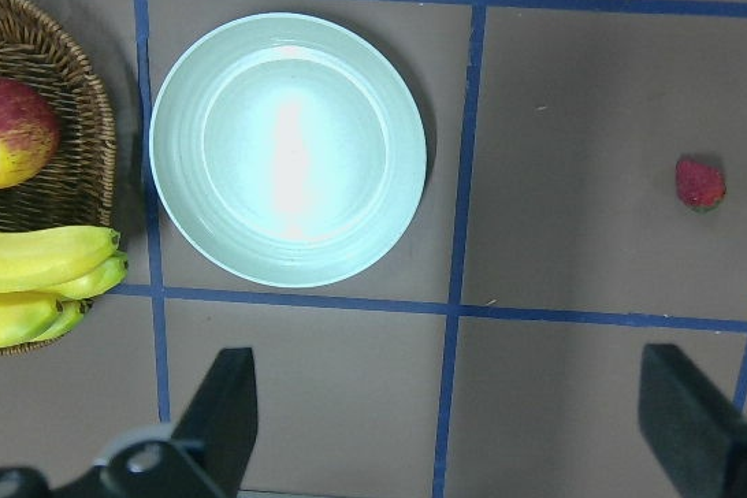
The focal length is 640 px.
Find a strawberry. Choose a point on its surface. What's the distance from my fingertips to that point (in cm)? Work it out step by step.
Where the fingertips would meet: pixel (447, 359), depth: about 15.9 cm
Strawberry: pixel (701, 188), depth: about 45.3 cm
Forward = object depth - fingertip depth = 45.3 - 15.9 = 29.4 cm
Right of the fingertips: about 20.1 cm
Down from the fingertips: about -4.9 cm
Straight-line distance = sqrt(forward^2 + right^2 + down^2) = sqrt(29.4^2 + 20.1^2 + (-4.9)^2) = 35.9 cm
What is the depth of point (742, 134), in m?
0.46
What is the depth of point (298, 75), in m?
0.46
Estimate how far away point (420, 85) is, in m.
0.46
